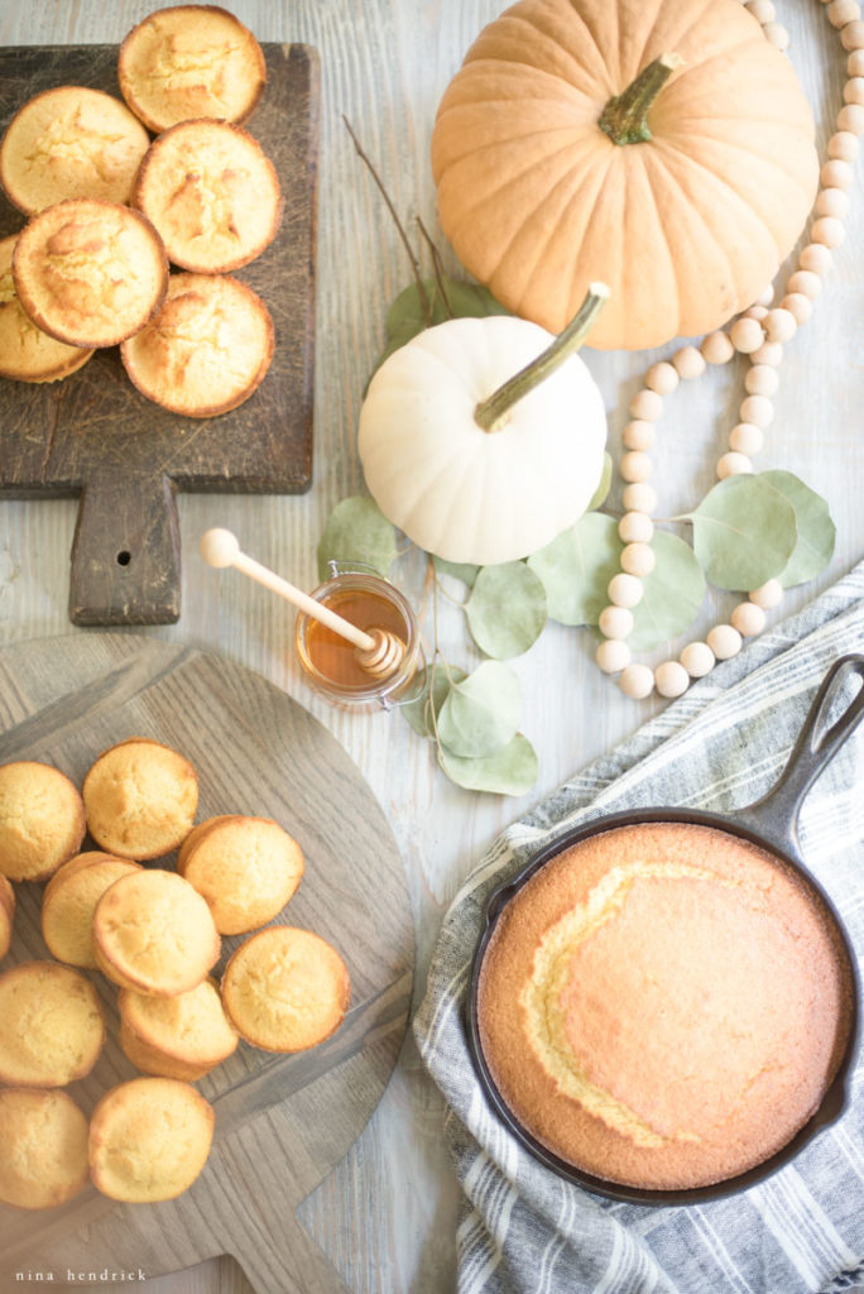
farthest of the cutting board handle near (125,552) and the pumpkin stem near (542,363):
The cutting board handle
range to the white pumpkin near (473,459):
80 cm
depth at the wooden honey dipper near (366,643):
82 cm
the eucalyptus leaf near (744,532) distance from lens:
90 cm
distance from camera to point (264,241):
86 cm
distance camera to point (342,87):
94 cm
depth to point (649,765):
85 cm
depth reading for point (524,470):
80 cm
